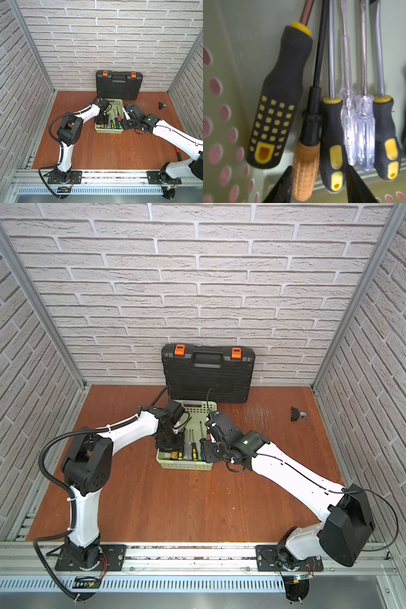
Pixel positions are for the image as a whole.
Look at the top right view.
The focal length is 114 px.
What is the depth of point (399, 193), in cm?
13.2
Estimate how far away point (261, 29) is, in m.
0.077
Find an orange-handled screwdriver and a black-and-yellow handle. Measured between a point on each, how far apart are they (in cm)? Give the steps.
Orange-handled screwdriver: pixel (304, 168), depth ~ 9.2 cm
Black-and-yellow handle: pixel (333, 158), depth ~ 9.4 cm
Gap in the image plane ~ 2.5 cm
Depth gap = 9.4 - 9.2 = 0.2 cm
Straight-line distance = sqrt(gap in the image plane**2 + depth gap**2) = sqrt(2.5**2 + 0.2**2) = 2.5 cm
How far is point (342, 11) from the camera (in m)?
0.081
